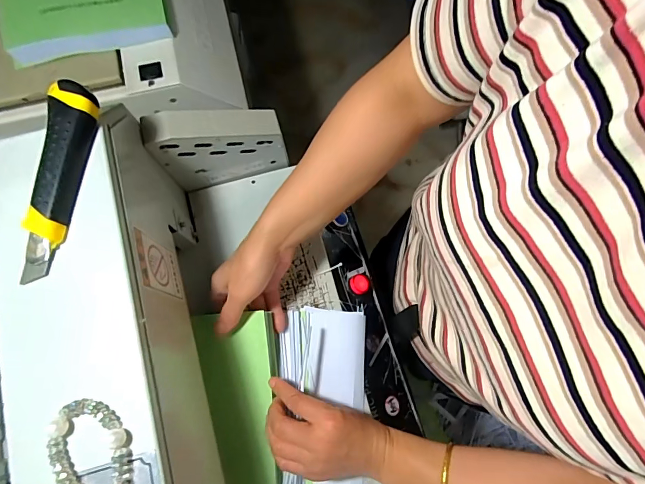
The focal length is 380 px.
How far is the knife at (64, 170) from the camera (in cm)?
30.2
